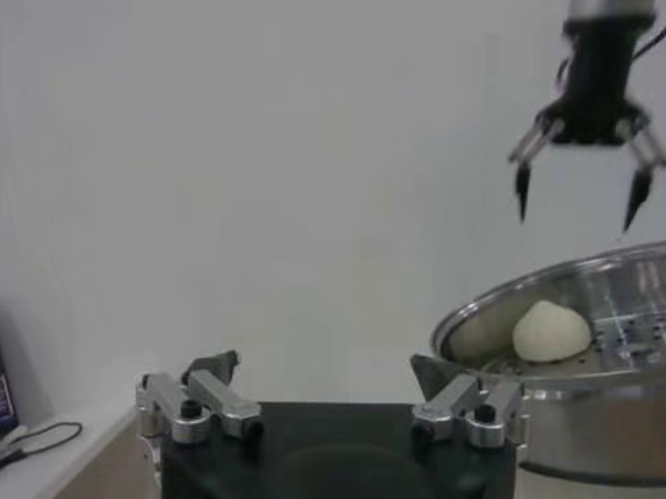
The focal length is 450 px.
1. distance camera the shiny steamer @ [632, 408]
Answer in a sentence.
The photo places the shiny steamer @ [632, 408] at a depth of 10.6 in.
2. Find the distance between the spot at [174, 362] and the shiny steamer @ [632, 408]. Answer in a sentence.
The estimated distance from the shiny steamer @ [632, 408] to the spot at [174, 362] is 26.0 in.
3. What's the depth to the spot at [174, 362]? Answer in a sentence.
The spot at [174, 362] lies at roughly 29.3 in from the camera.
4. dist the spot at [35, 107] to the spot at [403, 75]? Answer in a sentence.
The spot at [35, 107] and the spot at [403, 75] are 23.8 in apart.
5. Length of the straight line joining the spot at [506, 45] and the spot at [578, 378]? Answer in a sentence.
distance from the spot at [506, 45] to the spot at [578, 378] is roughly 21.8 in
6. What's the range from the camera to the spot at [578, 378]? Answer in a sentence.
The camera sees the spot at [578, 378] at a depth of 10.8 in.
